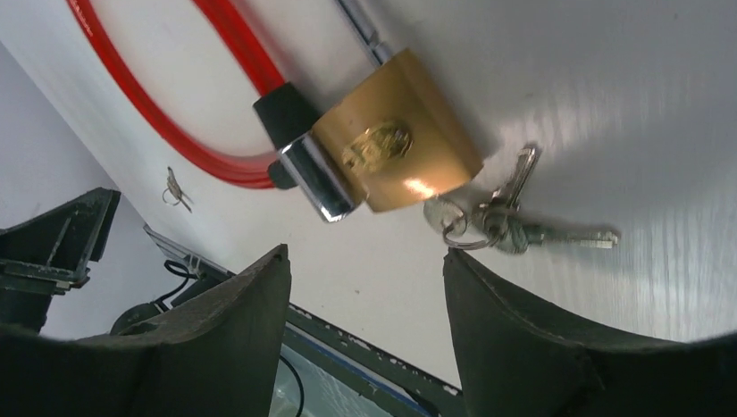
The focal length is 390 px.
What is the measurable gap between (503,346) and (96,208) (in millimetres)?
396

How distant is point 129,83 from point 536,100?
302 mm

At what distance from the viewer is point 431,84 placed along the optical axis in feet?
0.390

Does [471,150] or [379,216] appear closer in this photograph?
[471,150]

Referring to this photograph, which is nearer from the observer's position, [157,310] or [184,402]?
[184,402]

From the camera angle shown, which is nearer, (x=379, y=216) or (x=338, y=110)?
(x=338, y=110)

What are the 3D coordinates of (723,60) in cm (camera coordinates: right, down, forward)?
(7.2, -3.0, 7.6)

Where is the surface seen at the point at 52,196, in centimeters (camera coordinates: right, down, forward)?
(-53.8, -2.0, 65.3)

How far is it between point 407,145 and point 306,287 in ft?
0.761

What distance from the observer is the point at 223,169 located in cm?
26.8

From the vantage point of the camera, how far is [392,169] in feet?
0.451

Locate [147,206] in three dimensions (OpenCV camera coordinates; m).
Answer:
(-0.341, -0.003, 0.594)

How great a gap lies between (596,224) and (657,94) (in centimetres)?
4.3

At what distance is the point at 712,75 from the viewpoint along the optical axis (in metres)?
0.079

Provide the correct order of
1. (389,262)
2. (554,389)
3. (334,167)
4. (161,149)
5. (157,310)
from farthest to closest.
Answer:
(157,310), (161,149), (389,262), (334,167), (554,389)

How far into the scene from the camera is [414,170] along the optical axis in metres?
0.132

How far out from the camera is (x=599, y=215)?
0.114 metres

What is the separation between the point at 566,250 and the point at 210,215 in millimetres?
346

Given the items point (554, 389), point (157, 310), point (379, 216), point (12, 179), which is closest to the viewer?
point (554, 389)

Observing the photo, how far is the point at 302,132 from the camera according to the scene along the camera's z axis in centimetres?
15.9

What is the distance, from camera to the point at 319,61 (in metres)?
0.152

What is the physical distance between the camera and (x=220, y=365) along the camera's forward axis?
0.077 meters

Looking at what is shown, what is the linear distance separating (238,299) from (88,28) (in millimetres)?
281
